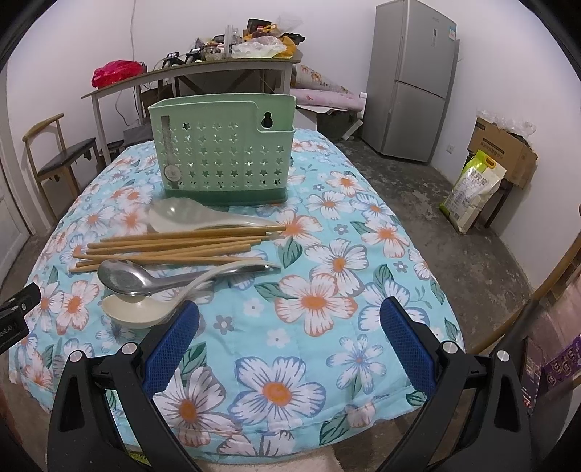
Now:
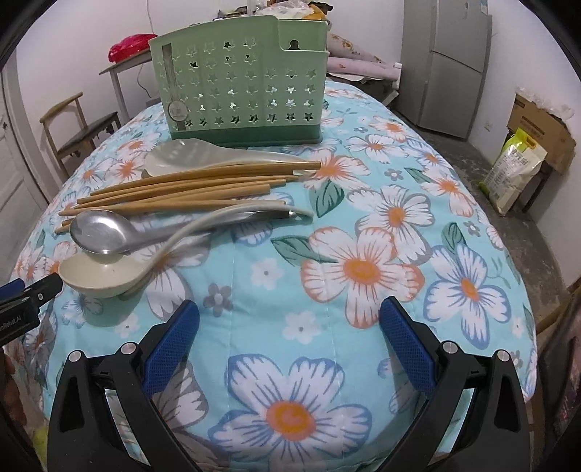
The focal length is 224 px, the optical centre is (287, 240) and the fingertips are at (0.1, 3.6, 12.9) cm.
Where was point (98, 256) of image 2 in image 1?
[127, 297]
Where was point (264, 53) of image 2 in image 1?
[245, 133]
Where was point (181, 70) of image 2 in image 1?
[177, 141]
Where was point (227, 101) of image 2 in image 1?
[214, 170]
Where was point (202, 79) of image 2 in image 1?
[194, 150]
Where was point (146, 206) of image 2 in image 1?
[159, 259]
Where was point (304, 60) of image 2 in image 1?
[275, 139]
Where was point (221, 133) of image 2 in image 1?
[208, 194]
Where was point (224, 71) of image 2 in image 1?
[212, 146]
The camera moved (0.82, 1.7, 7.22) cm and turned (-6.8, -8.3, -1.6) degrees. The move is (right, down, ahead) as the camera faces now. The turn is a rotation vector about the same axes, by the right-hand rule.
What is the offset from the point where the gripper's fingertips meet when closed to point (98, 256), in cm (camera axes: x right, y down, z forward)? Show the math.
In image 1: (127, 297)
Lens distortion: too large to triangulate
Estimated depth ~ 11.7 cm
Right of the camera ~ -13.5 cm
Down from the camera ~ 1.2 cm
Offset = (right, down, depth) - fingertips = (-13.5, 1.2, 11.7) - (0.1, 3.6, 12.9) = (-13.6, -2.4, -1.2) cm
Is that point where the fingertips would close? no
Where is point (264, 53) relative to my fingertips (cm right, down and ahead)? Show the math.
In image 1: (245, 133)
Lens distortion: too large to triangulate
Estimated depth ~ 14.3 cm
Right of the camera ~ -2.0 cm
Down from the camera ~ -16.2 cm
Offset = (right, down, depth) - fingertips = (-2.0, -16.2, 14.3) - (0.1, 3.6, 12.9) = (-2.1, -19.8, 1.4) cm
Is that point where the fingertips would close? no
